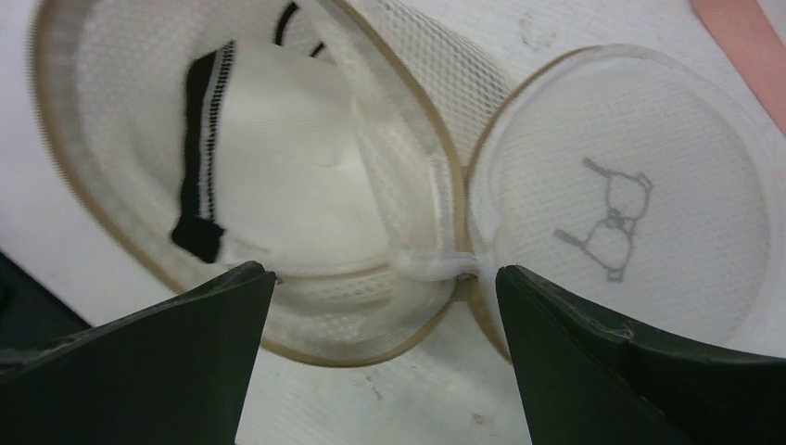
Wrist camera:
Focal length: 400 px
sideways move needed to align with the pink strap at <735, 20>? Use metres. right 0.179
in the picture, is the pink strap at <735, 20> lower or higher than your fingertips higher
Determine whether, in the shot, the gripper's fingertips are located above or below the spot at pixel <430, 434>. above
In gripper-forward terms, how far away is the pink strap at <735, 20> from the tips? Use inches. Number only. 4.9
